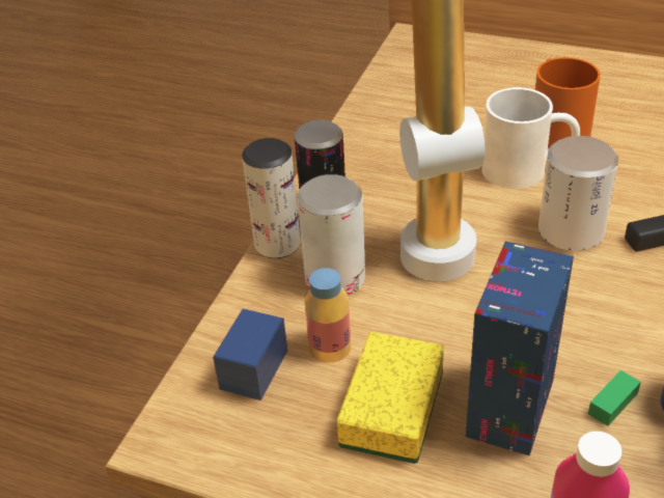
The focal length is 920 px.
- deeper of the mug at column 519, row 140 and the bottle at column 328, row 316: the mug
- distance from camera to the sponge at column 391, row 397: 836 millimetres
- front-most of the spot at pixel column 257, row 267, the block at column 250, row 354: the block at column 250, row 354
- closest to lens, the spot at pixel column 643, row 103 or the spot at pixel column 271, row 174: the spot at pixel column 271, row 174
